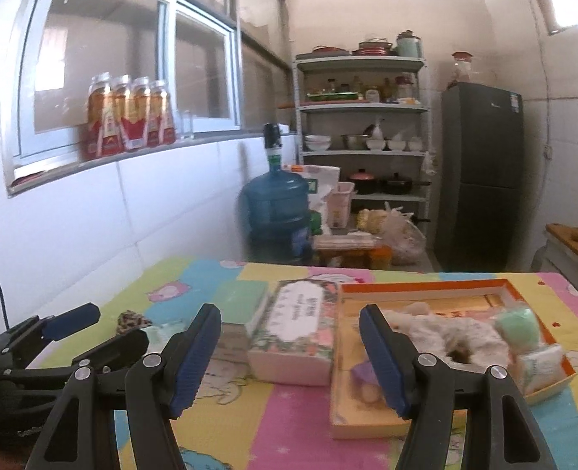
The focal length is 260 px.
Please tell me the depth of the point at <118, 57> as seen from the camera. Use cm. No need to be exact. Answer: 45
What distance separates the point at <98, 95> from the camera, in cm? No need to be exact. Answer: 36
Compared with the point at <435, 185>, is the point at <87, 177> farther from the camera? Return a boolean. Answer: False
the depth at the point at <244, 249>, in cm? No need to be exact. Answer: 108
Say whether the point at <173, 180> sits closer to the lens than the point at <216, 40> does. Return a boolean. Answer: True
